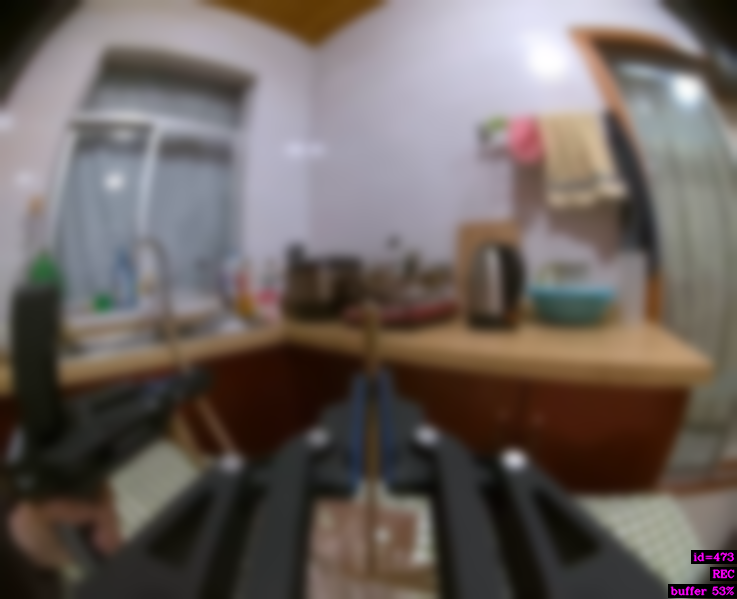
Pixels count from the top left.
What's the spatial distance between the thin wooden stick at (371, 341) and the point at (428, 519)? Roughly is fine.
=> ~0.35 m
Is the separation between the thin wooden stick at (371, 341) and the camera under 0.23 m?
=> yes
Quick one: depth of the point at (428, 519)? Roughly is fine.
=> It's roughly 0.31 m from the lens.
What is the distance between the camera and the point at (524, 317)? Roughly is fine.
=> It's about 0.87 m away.
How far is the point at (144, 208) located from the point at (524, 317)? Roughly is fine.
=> Roughly 1.71 m.
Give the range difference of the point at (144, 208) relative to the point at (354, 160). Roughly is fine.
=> Just about -0.40 m.
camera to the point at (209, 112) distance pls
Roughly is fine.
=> Approximately 1.23 m.
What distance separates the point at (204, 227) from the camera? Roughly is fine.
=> That's 1.32 m.
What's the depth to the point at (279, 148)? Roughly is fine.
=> It's 1.45 m away.
